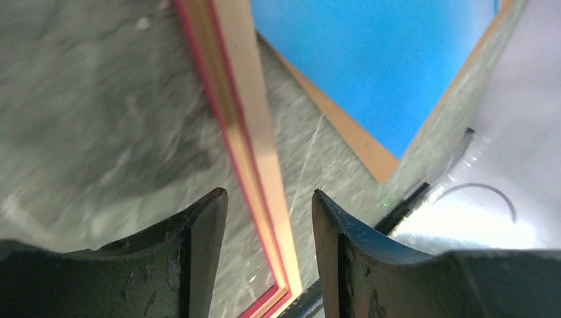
<question>Which one is more in the foreground, the surface at (334, 305) or the surface at (148, 166)?</question>
<answer>For the surface at (334, 305) versus the surface at (148, 166), closer to the camera is the surface at (334, 305).</answer>
<question>Which one is more in the foreground, the surface at (47, 105) or the surface at (452, 65)?</question>
<answer>For the surface at (47, 105) versus the surface at (452, 65), closer to the camera is the surface at (47, 105).</answer>
<question>Which one is more in the foreground, the surface at (337, 277) or the surface at (318, 122)?</question>
<answer>For the surface at (337, 277) versus the surface at (318, 122), closer to the camera is the surface at (337, 277).</answer>
<question>What's the range from the camera to the surface at (327, 259)? (Unit: cm) Round it.</question>
<answer>The distance between the lens and the surface at (327, 259) is 10 centimetres.</answer>
<question>Based on this photo, what's the distance between the surface at (47, 105) and the surface at (318, 122)? (Unit: cm) Round it.</question>
<answer>The distance separating the surface at (47, 105) and the surface at (318, 122) is roughly 16 centimetres.</answer>
